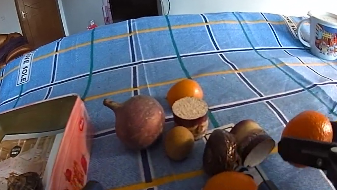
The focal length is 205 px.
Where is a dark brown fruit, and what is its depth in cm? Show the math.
Position in the image: (220, 152)
Edges: (203, 155), (237, 147)
Span in pixels = sqrt((237 - 203)^2 + (155 - 147)^2) = 35 px
Physical span ≈ 2.6 cm
Depth = focal length * physical span / span in pixels = 205 * 2.6 / 35 = 15.2 cm
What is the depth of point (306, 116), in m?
0.133
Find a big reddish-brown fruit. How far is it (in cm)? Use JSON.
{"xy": [138, 120], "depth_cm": 16.6}
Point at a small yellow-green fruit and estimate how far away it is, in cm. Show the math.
Position in the image: (179, 142)
Edges: (173, 160), (184, 126)
Span in pixels = sqrt((184 - 173)^2 + (160 - 126)^2) = 36 px
Physical span ≈ 3.1 cm
Depth = focal length * physical span / span in pixels = 205 * 3.1 / 36 = 17.7 cm
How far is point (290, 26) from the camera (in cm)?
40.9
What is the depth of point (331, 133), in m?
0.128
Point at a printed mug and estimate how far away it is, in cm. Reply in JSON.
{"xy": [324, 36], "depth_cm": 32.3}
